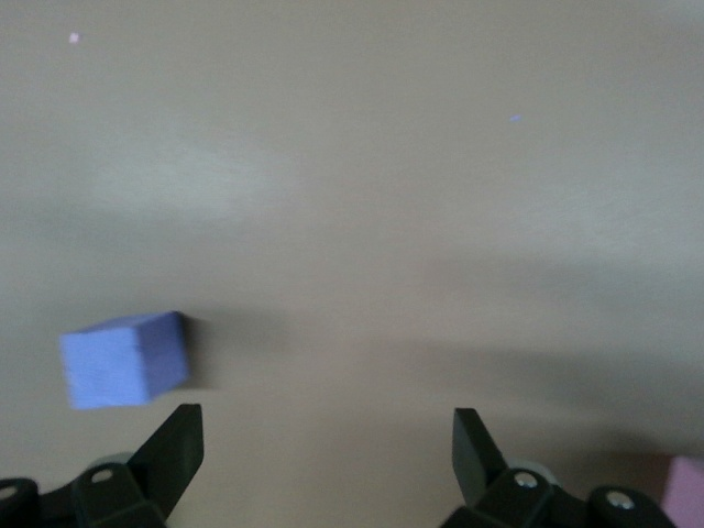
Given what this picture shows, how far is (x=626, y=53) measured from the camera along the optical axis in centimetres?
32.1

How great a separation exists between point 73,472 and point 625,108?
562 millimetres

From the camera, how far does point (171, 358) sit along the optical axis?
35.0 centimetres

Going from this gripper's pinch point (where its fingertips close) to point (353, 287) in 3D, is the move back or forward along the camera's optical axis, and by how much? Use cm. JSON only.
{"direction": "forward", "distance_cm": 18.8}

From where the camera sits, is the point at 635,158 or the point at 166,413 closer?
the point at 635,158

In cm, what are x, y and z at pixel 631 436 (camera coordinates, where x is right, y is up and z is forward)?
(22.8, -13.8, 34.8)

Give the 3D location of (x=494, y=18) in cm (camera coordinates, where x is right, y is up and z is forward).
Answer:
(10.7, 19.2, 32.5)

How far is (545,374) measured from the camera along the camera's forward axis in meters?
0.348

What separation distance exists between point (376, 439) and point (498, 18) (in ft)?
1.157

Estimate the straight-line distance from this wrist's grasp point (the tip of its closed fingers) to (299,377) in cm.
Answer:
20.4

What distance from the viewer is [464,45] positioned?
1.076 ft

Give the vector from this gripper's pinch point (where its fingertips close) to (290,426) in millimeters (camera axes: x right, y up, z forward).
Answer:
(-45, -74, 203)

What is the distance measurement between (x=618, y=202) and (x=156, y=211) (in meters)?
0.375

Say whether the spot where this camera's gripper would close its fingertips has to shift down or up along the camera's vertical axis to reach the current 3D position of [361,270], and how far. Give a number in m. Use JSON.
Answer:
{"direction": "up", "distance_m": 0.061}

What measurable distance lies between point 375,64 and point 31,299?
14.06 inches

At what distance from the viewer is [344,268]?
35.1cm

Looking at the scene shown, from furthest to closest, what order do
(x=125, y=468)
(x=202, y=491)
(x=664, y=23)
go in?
(x=202, y=491), (x=664, y=23), (x=125, y=468)

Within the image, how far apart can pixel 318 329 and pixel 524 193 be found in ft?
0.654

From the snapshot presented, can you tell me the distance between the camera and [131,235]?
36.0 centimetres

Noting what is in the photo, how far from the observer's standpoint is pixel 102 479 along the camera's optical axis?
0.102 meters

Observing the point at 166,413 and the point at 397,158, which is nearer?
the point at 397,158

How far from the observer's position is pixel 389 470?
36.5cm

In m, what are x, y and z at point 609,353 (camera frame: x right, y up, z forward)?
(0.206, -0.069, 0.343)

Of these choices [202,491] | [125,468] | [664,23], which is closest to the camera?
[125,468]

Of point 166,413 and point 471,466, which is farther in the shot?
point 166,413

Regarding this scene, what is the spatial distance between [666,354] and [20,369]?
0.553 metres

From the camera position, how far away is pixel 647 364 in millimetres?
342
